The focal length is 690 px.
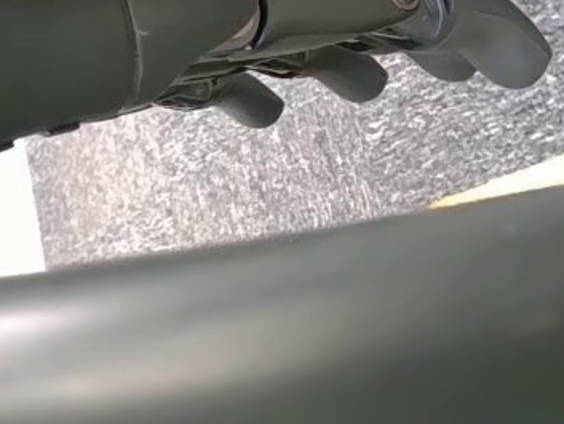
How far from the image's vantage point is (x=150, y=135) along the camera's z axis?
1.287 m

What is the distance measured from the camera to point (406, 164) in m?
0.843

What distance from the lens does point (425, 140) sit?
2.696ft

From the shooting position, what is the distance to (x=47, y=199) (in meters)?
1.643

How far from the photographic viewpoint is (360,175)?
35.45 inches

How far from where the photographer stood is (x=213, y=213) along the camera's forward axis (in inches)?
45.22

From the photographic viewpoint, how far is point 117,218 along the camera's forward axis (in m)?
1.399
